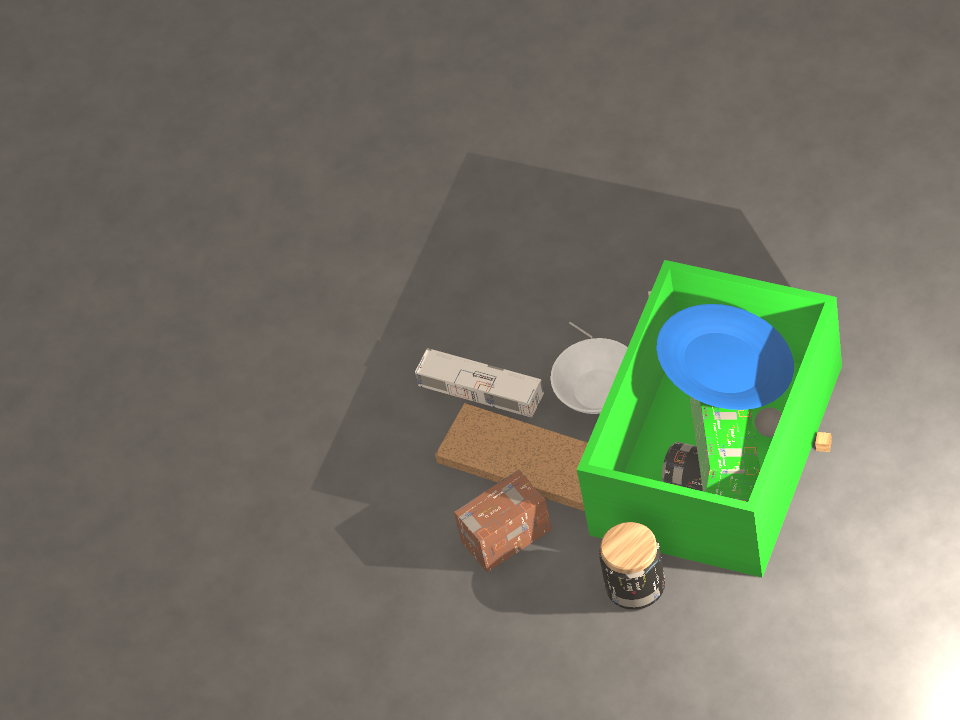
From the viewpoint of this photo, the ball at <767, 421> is 5.02 m away.
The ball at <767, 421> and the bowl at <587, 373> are 0.30 m apart.
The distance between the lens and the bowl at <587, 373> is 5.16 m.
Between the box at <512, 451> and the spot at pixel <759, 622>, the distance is 0.46 m.
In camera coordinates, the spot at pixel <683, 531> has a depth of 4.89 m.
